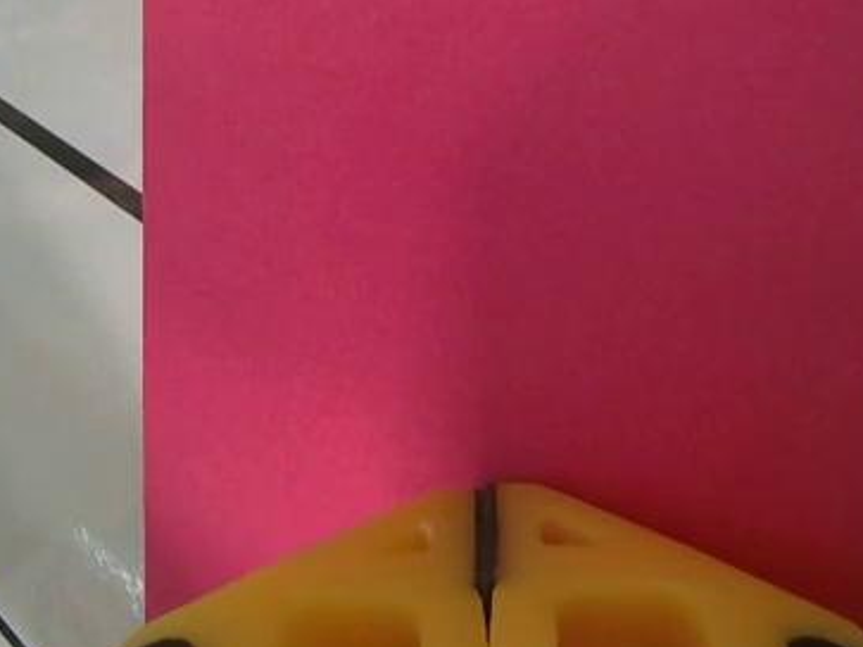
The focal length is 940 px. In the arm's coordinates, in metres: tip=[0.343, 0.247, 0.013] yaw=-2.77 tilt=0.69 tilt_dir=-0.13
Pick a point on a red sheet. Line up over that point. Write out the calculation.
Red sheet: pixel (792, 274)
Where the gripper would land: (503, 531)
Offset right in the picture ≈ 0.029 m
Offset up in the picture ≈ 0.031 m
Picture right, in the arm's axes = (cos(yaw), sin(yaw)) = (cos(-2.77), sin(-2.77)) = (-0.932, -0.363)
Picture up, in the arm's axes = (-sin(yaw), cos(yaw)) = (0.363, -0.932)
Move = offset right · picture right + offset up · picture up = 0.029 · (-0.932, -0.363) + 0.031 · (0.363, -0.932) = (-0.016, -0.039) m
Goal = tip + move = (0.343, 0.247) + (-0.016, -0.039) = (0.327, 0.208) m
Length of the move = √((-0.016)² + (-0.039)²) = 0.042 m
Already lined up (within 0.02 m)? 0.042 ≥ 0.02, so no
